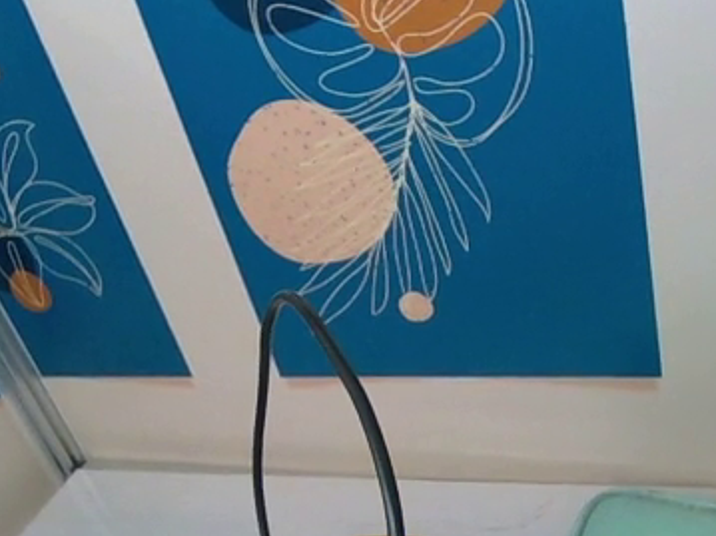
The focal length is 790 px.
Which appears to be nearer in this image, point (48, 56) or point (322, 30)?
point (322, 30)

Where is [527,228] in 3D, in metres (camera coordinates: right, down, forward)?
(0.150, -0.035, 0.690)

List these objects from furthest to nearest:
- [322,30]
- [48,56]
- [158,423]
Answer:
[158,423], [48,56], [322,30]

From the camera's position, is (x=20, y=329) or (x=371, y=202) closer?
(x=371, y=202)

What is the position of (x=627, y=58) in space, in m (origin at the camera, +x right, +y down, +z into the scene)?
(0.202, -0.157, 0.586)

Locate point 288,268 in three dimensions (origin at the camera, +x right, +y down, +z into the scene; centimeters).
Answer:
(-7.1, 0.0, 81.2)

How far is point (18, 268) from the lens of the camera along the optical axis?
963 millimetres

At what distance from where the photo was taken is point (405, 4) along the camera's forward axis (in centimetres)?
62.8

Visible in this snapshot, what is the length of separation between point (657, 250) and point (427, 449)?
1.161 feet

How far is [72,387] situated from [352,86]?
614mm

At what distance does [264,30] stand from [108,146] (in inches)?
9.08

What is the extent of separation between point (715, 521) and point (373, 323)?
366 millimetres

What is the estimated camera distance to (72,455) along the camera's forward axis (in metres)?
1.116

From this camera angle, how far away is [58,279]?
3.113 ft

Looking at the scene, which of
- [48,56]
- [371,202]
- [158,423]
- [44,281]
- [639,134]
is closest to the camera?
[639,134]

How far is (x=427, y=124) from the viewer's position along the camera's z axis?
67.4 cm

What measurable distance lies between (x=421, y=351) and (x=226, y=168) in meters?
0.268

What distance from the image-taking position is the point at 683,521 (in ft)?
2.007

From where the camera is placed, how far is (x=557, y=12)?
23.18 inches

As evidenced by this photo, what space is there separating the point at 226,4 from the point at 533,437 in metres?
0.515

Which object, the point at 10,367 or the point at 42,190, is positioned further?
the point at 10,367

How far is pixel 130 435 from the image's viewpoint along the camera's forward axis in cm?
106.2

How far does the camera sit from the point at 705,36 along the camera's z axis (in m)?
0.559
